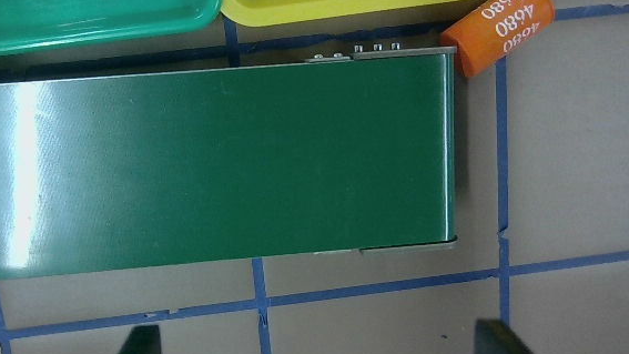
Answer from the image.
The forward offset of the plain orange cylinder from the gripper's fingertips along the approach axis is 10.8 inches.
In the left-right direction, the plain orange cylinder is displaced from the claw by 7.3 inches right.
